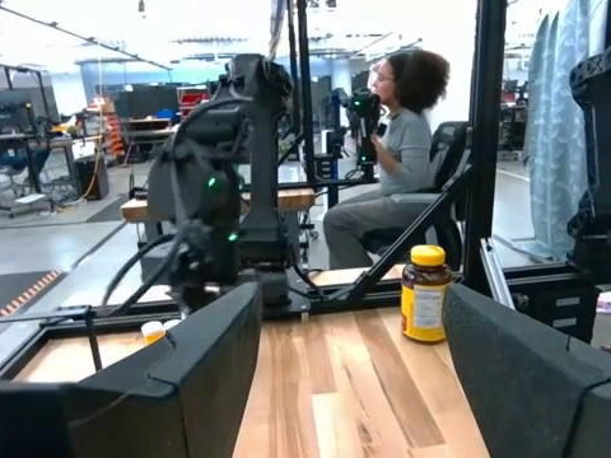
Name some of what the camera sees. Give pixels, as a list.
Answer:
- person (404, 166)

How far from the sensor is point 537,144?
9.028 ft

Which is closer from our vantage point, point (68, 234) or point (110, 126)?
point (68, 234)

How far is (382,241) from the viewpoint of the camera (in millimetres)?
1612

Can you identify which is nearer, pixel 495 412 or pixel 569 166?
pixel 495 412

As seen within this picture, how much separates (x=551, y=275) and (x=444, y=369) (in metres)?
0.352

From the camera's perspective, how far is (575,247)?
753 mm

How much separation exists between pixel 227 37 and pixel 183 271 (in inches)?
193.10

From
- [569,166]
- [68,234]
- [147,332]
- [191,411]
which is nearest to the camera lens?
[191,411]

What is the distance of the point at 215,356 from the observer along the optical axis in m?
0.072

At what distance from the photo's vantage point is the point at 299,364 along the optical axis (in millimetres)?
573

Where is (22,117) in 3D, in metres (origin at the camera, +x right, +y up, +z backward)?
(-3.299, 1.300, -4.918)

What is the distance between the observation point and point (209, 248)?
0.487 meters

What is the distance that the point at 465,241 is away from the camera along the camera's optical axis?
696 millimetres

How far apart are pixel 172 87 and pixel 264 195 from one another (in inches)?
188.98

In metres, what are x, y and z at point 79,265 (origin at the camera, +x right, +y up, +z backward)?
(-1.820, -0.293, -3.387)

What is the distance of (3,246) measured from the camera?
3979 millimetres

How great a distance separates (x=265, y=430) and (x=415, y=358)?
0.228 metres
